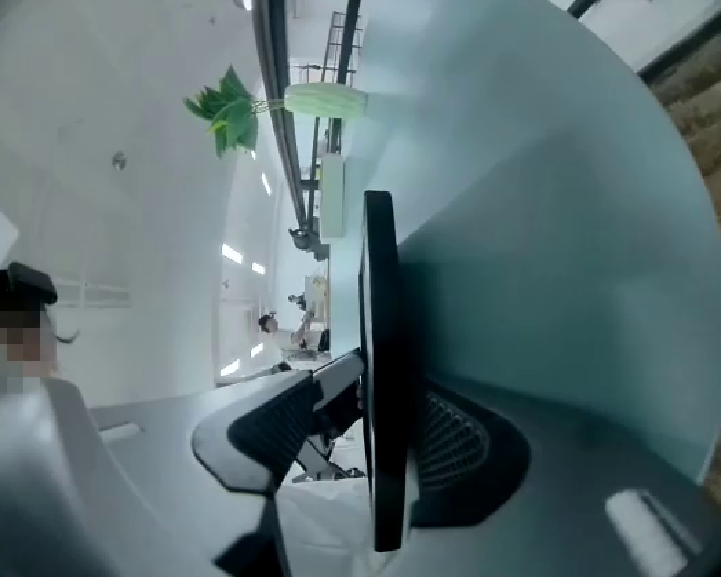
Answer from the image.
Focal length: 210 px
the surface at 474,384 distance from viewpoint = 0.075 metres
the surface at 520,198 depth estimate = 0.052 metres
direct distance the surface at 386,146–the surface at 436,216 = 0.130 metres
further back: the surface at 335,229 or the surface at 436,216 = The surface at 335,229
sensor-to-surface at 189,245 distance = 2.189 metres
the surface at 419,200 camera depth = 0.119 metres
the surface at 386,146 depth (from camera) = 0.180 metres
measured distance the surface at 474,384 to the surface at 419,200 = 0.104 metres
